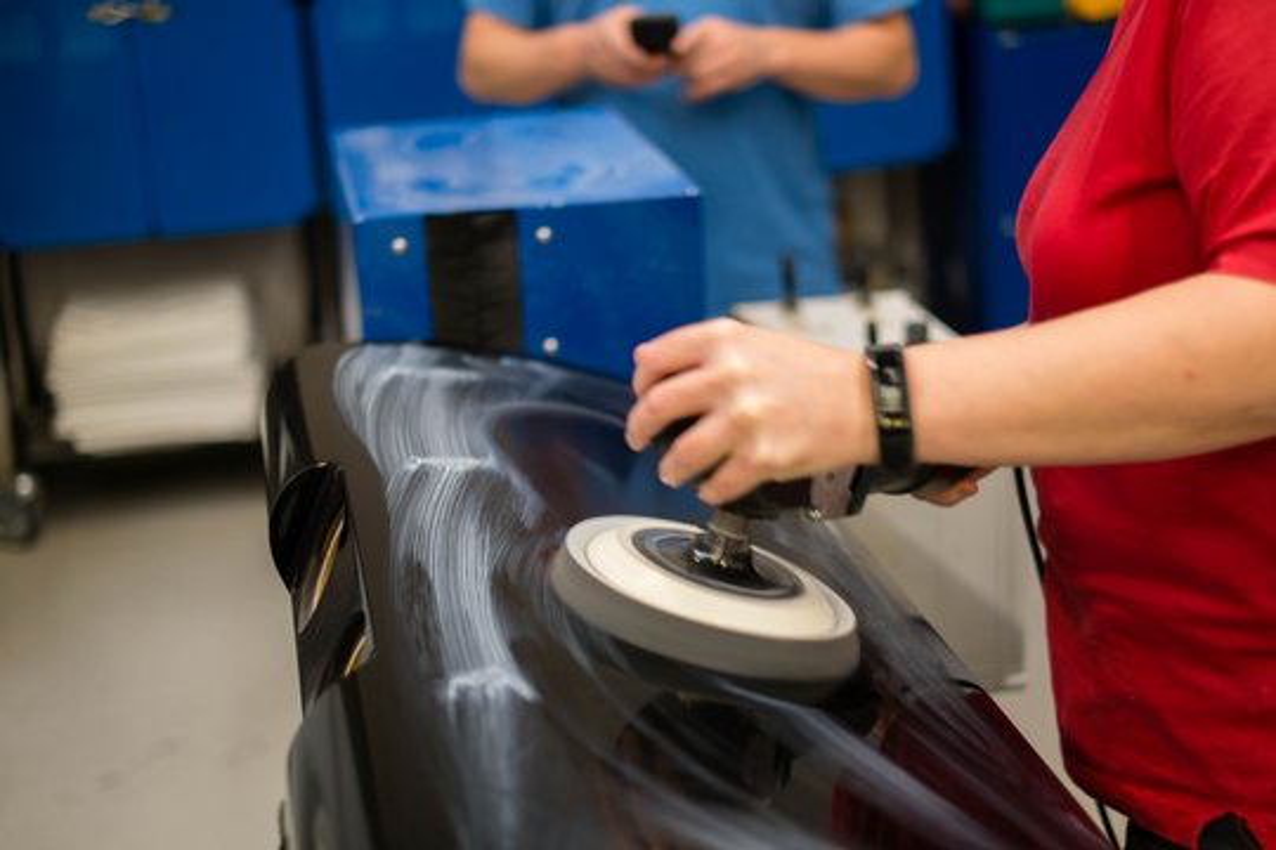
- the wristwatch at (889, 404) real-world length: 0.07 meters.
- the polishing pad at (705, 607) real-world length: 0.18 meters.
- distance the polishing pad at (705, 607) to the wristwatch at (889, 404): 0.16 meters.
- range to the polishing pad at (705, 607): 1.36 meters.
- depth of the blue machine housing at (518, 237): 1.87 meters.
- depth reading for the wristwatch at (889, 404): 1.29 meters.
